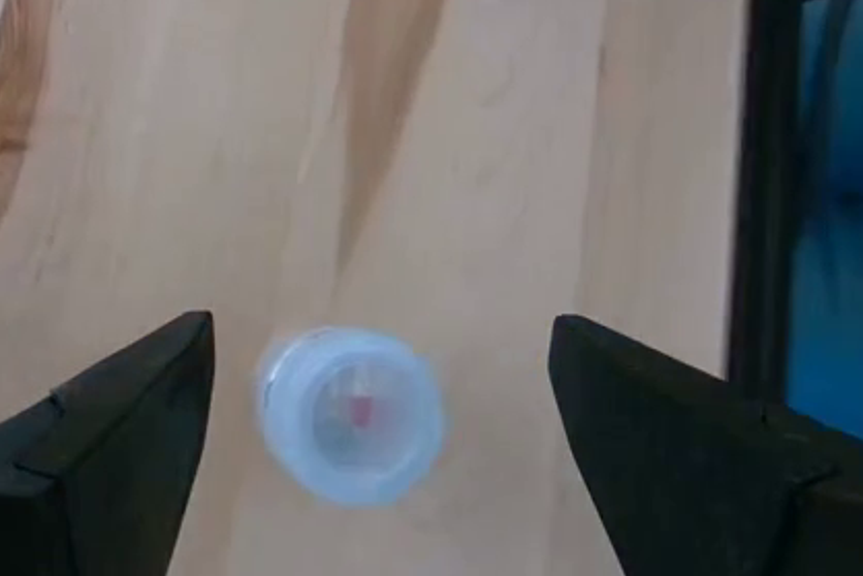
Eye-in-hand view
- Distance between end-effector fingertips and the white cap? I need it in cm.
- 8.0 cm, roughly.
